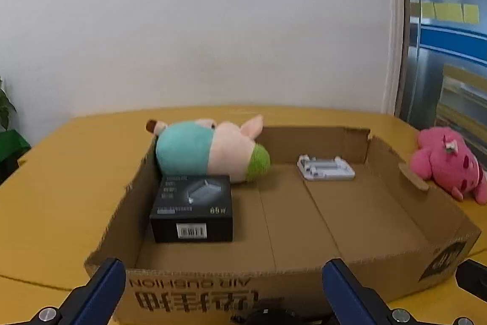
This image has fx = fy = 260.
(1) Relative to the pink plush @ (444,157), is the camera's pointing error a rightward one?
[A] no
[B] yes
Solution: [A] no
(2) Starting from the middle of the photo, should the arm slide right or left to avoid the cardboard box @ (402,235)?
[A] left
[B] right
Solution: [A] left
